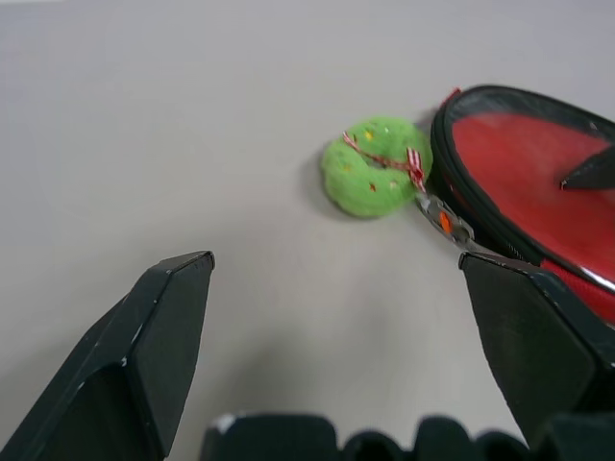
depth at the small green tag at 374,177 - 8 inches
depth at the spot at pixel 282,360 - 5 inches
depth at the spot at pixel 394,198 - 8 inches
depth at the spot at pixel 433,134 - 9 inches
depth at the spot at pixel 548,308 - 3 inches
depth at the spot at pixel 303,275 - 7 inches
